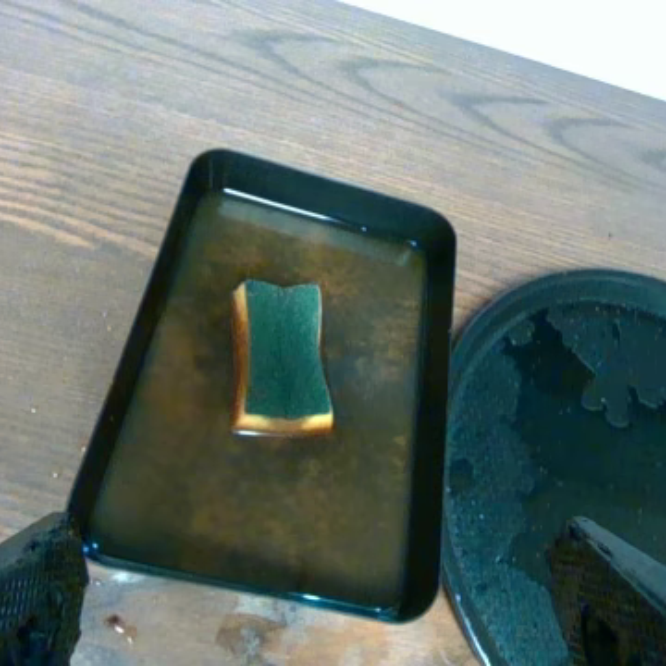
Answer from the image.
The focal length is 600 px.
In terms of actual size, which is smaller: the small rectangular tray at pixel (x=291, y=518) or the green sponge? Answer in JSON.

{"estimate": "green sponge"}

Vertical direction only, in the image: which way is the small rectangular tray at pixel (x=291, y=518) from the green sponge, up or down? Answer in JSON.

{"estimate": "down"}

